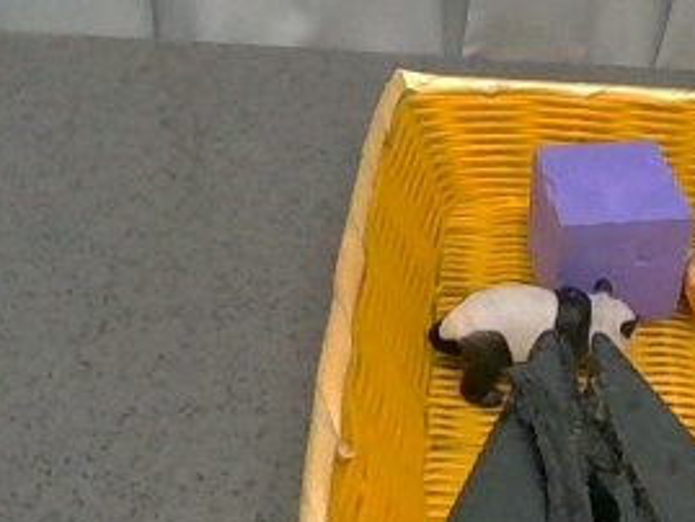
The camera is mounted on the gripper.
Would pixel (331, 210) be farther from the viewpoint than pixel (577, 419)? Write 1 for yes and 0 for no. 1
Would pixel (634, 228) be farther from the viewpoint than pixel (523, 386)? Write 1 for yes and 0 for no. 1
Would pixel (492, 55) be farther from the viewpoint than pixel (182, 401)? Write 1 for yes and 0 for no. 1
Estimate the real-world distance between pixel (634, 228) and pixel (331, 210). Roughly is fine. 0.17 metres
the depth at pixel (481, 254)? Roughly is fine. 0.50 metres
